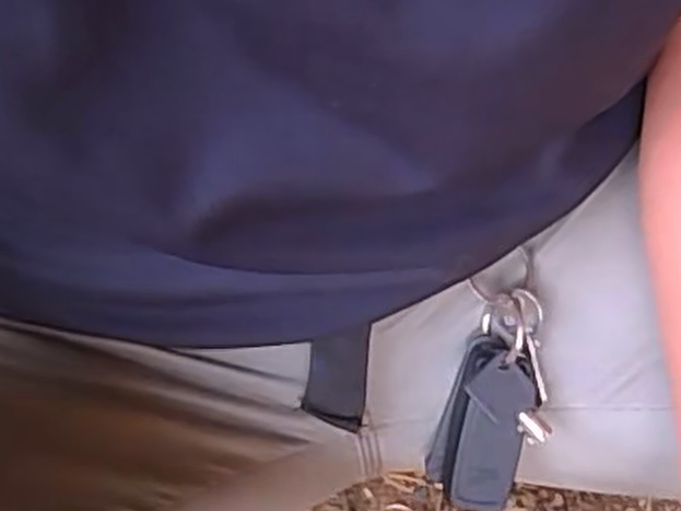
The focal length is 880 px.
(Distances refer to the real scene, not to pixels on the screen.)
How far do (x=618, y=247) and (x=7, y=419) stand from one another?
248 mm

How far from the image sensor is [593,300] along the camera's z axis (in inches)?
14.63

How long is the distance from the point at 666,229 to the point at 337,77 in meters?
0.156

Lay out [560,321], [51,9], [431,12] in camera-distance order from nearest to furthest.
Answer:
1. [51,9]
2. [431,12]
3. [560,321]

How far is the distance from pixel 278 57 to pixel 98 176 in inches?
2.17

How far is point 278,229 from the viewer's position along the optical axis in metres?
0.266

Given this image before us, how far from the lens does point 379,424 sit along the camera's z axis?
380mm

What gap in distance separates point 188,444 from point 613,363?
17.5cm

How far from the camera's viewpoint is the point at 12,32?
0.189 metres

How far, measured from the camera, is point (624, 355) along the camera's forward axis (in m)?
0.366

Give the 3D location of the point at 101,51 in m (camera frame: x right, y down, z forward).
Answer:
(-0.057, -0.048, 0.203)

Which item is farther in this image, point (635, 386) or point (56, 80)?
point (635, 386)

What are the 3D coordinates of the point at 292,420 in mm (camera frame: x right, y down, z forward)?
(-20, 68, 368)

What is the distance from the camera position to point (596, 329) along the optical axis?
37.0cm

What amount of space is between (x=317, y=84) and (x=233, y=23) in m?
0.030

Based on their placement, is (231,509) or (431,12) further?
(231,509)

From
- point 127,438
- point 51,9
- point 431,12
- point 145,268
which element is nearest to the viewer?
point 51,9

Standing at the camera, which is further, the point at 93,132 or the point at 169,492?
the point at 169,492

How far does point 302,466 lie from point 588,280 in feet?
0.470

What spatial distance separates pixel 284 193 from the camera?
25.4 centimetres

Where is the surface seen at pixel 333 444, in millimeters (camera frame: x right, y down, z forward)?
(-3, 80, 379)

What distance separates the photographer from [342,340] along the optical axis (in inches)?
13.62

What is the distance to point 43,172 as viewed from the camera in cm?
21.8
